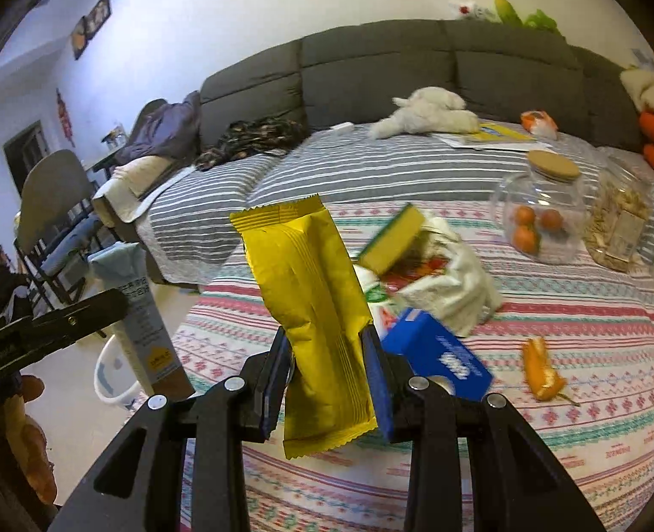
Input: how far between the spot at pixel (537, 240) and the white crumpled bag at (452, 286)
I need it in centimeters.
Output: 17.5
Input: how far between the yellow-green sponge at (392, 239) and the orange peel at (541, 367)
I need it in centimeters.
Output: 19.2
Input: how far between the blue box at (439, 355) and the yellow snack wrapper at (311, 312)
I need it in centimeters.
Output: 13.5
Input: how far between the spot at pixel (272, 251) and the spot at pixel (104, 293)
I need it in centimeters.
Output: 10.7
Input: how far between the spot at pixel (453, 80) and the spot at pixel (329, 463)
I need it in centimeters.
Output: 103.8
